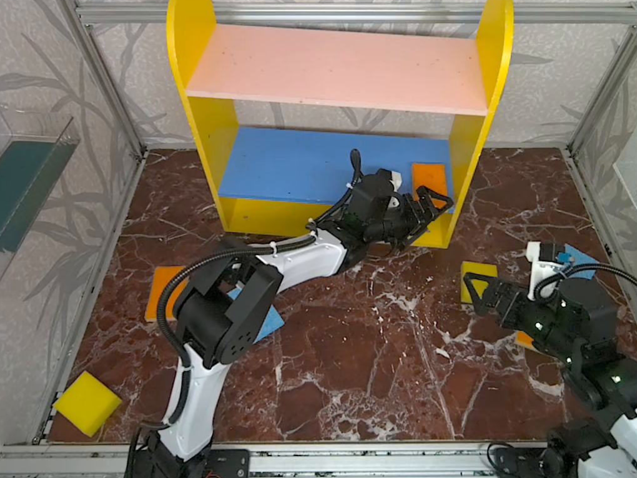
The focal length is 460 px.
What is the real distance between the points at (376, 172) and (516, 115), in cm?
52.7
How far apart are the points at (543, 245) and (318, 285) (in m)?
0.465
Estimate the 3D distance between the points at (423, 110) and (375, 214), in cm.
18.6
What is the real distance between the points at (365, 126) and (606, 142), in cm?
61.2
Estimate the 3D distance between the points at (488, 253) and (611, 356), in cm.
43.6
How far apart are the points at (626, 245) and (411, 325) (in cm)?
58.0
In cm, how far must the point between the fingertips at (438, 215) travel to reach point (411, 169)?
13.3
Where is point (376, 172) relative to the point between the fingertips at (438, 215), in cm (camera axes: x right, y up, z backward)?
-12.1, 8.5, -0.7
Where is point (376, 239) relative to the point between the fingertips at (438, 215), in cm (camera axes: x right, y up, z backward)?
-13.0, -3.5, 10.1
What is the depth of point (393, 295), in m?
0.967
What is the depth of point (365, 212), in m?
0.741
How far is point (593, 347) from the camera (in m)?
0.588
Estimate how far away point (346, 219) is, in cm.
77.2
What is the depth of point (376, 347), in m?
0.895
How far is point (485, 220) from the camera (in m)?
1.090
